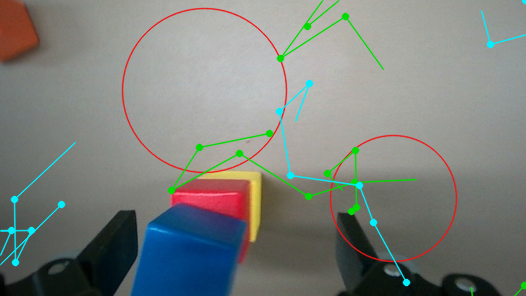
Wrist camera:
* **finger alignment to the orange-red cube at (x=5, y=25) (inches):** 9.0 to the left, 4.3 up
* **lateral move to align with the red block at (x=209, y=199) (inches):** 1.0 to the left
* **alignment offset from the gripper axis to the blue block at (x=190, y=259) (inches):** 1.0 to the left, 1.0 down
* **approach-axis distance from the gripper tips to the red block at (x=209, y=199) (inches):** 2.4
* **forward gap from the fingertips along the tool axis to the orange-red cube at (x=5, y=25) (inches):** 6.5
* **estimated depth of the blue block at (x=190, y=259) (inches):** 6.9
